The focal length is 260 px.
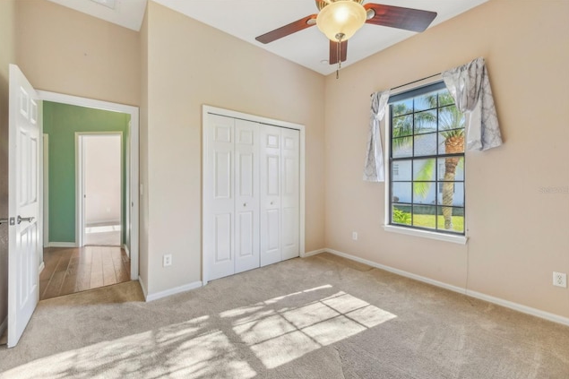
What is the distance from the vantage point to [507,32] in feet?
7.95

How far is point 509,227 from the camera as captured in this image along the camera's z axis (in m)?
2.45

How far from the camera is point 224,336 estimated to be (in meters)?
1.99

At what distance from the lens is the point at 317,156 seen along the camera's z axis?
166 inches

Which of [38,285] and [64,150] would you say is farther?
[64,150]

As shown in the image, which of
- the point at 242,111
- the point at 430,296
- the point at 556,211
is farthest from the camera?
the point at 242,111

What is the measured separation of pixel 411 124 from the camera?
3.29 metres

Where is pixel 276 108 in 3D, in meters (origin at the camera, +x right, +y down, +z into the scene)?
(-0.12, -1.16, 3.67)

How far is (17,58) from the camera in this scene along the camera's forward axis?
2389 mm

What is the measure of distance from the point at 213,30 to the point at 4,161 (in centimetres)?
239

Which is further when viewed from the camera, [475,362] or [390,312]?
[390,312]

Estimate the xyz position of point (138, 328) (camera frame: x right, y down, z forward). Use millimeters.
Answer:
(-1197, 1137, 2092)

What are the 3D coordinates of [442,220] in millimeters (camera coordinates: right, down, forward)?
(1850, 367, 3007)

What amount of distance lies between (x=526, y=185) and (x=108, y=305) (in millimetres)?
4070

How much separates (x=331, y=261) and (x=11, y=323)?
3.34m

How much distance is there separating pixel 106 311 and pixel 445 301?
327cm

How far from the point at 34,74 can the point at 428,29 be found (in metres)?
4.21

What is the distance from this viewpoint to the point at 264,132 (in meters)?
3.55

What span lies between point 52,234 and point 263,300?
14.2ft

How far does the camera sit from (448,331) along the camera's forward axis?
2069 mm

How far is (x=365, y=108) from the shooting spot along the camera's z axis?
12.0ft

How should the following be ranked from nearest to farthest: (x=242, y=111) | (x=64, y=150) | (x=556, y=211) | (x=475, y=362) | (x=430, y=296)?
(x=475, y=362) → (x=556, y=211) → (x=430, y=296) → (x=242, y=111) → (x=64, y=150)

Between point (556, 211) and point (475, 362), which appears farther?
point (556, 211)
